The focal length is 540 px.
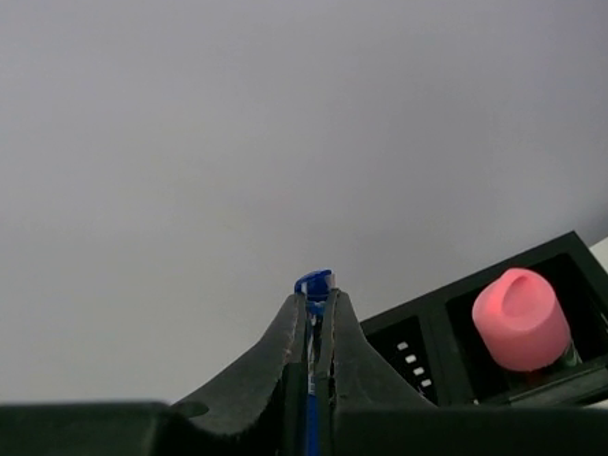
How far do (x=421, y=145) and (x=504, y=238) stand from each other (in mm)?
125

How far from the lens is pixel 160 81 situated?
0.380 m

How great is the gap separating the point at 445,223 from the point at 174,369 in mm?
270

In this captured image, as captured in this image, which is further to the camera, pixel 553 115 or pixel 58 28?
pixel 553 115

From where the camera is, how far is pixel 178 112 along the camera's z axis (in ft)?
1.280

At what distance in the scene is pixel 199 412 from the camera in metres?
0.071

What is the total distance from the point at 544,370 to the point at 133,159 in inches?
11.99

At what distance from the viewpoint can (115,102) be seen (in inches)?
15.01

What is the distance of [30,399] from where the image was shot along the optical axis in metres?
0.476

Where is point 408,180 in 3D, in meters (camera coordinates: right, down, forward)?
(0.086, -0.039, 0.439)

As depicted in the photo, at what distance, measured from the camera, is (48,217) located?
40.9 cm

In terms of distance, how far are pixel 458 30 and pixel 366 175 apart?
0.128 m

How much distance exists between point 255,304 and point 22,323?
7.29 inches

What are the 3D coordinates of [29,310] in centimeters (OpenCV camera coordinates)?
(-21.7, 6.5, 44.0)

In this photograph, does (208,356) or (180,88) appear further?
(208,356)

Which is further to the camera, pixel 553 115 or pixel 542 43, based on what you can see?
pixel 553 115

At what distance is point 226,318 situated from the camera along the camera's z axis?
1.540 ft

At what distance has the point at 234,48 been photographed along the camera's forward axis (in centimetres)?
37.7

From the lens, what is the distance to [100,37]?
36.3 centimetres

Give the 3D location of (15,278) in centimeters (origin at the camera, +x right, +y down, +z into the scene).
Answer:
(-22.0, 3.9, 42.7)

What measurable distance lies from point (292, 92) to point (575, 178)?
0.262 m

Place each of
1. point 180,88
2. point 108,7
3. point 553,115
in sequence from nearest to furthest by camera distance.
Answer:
point 108,7 → point 180,88 → point 553,115

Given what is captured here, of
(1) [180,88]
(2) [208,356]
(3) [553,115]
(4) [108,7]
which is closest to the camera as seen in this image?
(4) [108,7]
